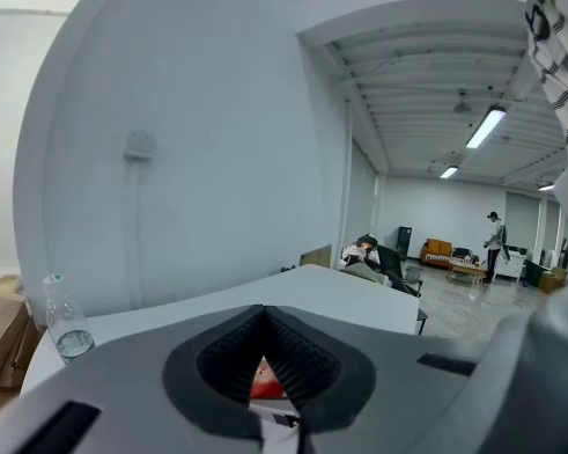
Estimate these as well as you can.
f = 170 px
Query: Can you tell how far point (x=294, y=282) is from the camera in centimeters? Just the number.
Result: 75.1
Query: Verify: point (x=115, y=254) has smaller depth from the camera than point (x=342, y=100).
Result: yes
Query: Any idea how far point (x=122, y=109) is from point (x=284, y=88) in centimeters? Just the number.
Result: 85.9
Query: i need the depth for point (x=316, y=159)
[centimeters] Just the number.
Result: 127.5
Query: what is distance of point (x=255, y=225) to the camera
[centimeters] Just the number.
Result: 86.1
Query: How far away from the viewer does point (x=122, y=109) sit in centimeters? Just the number.
Result: 31.8
